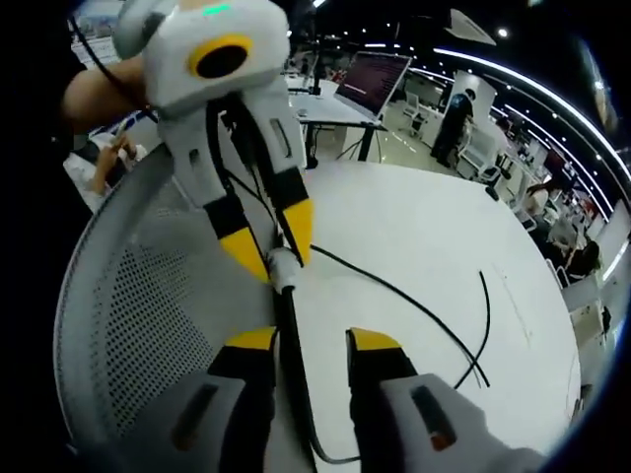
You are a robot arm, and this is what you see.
Of the point at (482, 159) and the point at (385, 144), the shallower in depth is the point at (482, 159).
Between the point at (374, 69) and the point at (356, 81), the lens is nearest to the point at (374, 69).
When the point at (427, 136) and the point at (231, 95) are compared by distance to the camera, the closer is the point at (231, 95).
Measured from the camera, the point at (339, 225) is 42 centimeters away.
